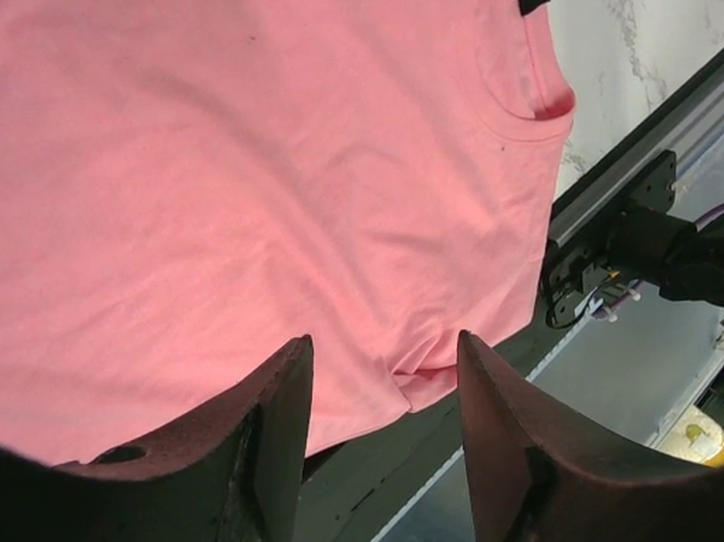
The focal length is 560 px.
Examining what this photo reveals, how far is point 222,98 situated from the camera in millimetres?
250

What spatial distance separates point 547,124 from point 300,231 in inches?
7.78

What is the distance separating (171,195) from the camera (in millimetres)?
253

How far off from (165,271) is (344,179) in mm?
105

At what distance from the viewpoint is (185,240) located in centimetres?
26.6

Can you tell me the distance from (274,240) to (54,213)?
0.10 metres

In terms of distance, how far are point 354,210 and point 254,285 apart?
71mm

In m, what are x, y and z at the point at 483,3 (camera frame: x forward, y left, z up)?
(0.319, -0.071, 0.155)

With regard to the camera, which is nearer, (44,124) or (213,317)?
(44,124)

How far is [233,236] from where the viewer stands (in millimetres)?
279

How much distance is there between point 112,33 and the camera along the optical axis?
0.22 m

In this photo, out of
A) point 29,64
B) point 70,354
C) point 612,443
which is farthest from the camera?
point 70,354

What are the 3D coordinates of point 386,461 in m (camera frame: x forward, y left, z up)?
(0.427, -0.019, -0.147)

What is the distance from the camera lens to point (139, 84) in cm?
22.8

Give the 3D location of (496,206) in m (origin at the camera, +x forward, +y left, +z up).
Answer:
(0.392, -0.096, 0.046)

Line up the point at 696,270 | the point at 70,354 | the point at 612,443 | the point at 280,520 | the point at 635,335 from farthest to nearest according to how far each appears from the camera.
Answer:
the point at 635,335
the point at 696,270
the point at 70,354
the point at 280,520
the point at 612,443

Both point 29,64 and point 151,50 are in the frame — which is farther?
point 151,50

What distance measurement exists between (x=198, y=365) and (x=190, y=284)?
1.87 inches

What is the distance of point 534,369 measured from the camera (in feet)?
1.70

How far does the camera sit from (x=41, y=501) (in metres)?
0.04

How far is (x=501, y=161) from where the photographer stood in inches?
14.91

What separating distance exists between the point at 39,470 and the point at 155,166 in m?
0.22

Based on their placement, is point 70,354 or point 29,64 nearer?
point 29,64
